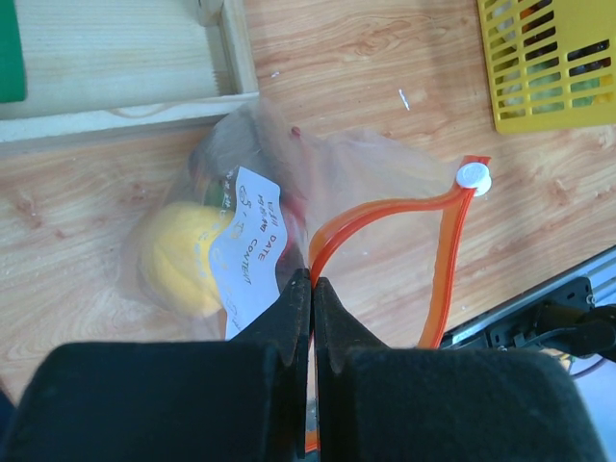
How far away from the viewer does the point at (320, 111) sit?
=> 41.1 centimeters.
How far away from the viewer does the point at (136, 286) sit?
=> 35.9 centimeters.
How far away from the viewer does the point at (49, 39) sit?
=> 31.9 centimeters.
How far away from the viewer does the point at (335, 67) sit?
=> 41.3 centimeters.
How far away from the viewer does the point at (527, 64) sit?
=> 41.1 centimeters.
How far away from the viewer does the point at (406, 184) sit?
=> 45.2 centimeters.
